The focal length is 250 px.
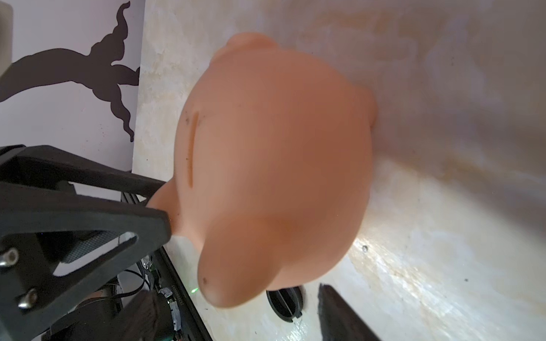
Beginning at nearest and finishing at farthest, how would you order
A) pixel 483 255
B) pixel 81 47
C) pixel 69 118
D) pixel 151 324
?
1. pixel 151 324
2. pixel 483 255
3. pixel 81 47
4. pixel 69 118

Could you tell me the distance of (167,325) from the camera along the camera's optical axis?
0.331m

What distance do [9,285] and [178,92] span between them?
0.268m

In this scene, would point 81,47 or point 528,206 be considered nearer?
point 528,206

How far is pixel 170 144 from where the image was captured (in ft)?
1.121

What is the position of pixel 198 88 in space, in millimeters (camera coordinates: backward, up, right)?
(-109, 35, -34)

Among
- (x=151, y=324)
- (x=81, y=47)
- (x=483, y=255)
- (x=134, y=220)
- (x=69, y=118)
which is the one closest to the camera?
(x=151, y=324)

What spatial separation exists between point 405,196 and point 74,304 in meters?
0.175

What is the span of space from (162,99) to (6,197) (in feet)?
0.954

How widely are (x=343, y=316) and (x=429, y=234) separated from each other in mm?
83

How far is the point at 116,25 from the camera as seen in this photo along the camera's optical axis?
39.2 cm

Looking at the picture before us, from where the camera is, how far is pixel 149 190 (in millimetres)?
135

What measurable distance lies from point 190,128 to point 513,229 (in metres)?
0.144

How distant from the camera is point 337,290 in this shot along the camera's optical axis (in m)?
0.183

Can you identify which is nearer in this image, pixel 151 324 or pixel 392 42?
pixel 151 324

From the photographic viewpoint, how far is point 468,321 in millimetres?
137

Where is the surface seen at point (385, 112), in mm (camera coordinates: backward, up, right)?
(-151, 31, 61)

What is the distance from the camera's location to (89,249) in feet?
0.439

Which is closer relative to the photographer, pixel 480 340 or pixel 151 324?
pixel 151 324

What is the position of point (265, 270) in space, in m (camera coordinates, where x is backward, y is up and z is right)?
(-0.089, -0.033, -0.003)

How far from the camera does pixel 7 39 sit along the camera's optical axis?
0.090m

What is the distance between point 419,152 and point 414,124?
0.014 metres

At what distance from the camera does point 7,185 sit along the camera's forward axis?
8.7 centimetres
